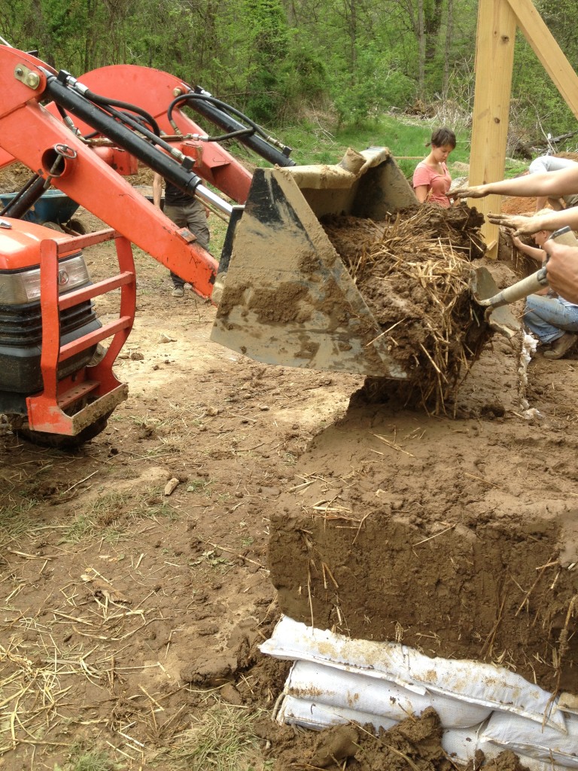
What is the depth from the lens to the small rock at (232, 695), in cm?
277.9
